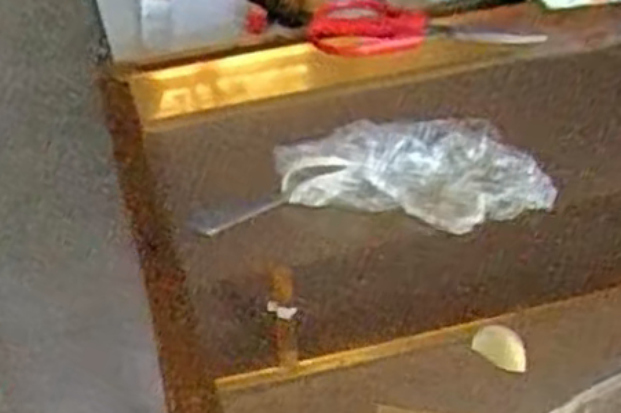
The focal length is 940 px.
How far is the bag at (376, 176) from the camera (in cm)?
54.0
